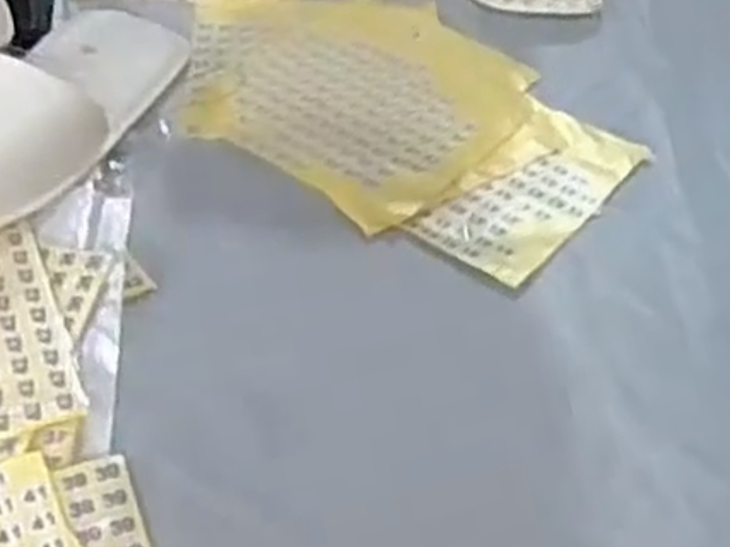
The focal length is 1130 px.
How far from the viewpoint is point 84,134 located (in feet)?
2.121

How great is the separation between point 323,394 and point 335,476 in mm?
48

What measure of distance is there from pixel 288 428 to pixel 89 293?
122 millimetres

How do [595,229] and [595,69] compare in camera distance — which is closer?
[595,229]

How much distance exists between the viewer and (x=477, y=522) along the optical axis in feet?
1.731

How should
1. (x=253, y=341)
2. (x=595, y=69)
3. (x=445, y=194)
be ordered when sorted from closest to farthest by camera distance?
(x=253, y=341) < (x=445, y=194) < (x=595, y=69)

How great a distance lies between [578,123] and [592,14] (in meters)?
0.140

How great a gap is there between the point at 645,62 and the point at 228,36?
29.1cm

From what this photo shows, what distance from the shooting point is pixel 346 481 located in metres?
0.548

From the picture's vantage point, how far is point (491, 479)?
540 mm

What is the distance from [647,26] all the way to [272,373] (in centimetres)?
41.3

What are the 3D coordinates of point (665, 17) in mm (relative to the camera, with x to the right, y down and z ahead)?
(225, -191, 826)

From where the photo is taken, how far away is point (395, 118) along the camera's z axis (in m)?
0.717

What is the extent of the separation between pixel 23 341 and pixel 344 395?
15.7 centimetres

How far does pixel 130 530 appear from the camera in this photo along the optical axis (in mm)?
497

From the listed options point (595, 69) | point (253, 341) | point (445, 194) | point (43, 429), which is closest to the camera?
point (43, 429)

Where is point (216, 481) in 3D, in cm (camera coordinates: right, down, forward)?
(-6.9, 9.7, 54.3)

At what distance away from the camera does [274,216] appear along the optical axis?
649 mm

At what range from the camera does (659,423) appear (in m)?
0.545

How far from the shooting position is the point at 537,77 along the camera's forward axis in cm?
75.5

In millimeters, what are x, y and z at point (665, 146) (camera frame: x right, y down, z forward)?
(191, -81, 705)

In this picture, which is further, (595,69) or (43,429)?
(595,69)

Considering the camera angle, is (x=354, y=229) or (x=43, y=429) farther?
(x=354, y=229)
